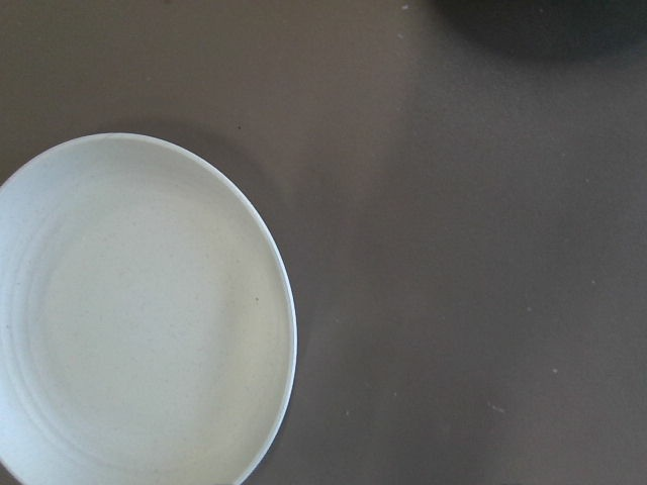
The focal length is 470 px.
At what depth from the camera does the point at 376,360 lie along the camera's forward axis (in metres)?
0.237

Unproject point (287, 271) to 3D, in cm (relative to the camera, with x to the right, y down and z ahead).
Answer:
(-2.0, 1.6, 24.7)

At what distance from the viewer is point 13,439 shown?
10.55 inches

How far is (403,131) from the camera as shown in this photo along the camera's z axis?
0.233 metres

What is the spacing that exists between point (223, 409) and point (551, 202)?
0.195m

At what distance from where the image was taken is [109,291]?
267mm

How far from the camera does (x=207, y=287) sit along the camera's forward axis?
0.253m

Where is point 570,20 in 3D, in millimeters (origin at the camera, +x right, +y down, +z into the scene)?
(115, -103, 217)

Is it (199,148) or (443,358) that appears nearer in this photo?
(443,358)

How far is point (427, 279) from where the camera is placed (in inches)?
9.10

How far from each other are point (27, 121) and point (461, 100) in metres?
0.252

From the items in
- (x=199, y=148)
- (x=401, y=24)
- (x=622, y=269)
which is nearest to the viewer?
(x=622, y=269)

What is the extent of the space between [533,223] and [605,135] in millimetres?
51

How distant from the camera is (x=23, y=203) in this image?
26.6 centimetres

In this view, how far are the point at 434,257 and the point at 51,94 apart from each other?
0.242 meters

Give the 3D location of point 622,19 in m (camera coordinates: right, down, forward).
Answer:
(0.136, -0.101, 0.213)

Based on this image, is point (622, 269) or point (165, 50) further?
point (165, 50)

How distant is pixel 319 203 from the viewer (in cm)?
24.3

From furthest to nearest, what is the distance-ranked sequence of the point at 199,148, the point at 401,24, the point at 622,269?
the point at 199,148 > the point at 401,24 > the point at 622,269

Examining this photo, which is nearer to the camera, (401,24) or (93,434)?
(401,24)

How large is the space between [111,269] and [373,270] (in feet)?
0.490

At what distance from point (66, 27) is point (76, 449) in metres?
0.246

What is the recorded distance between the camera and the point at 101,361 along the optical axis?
0.880ft
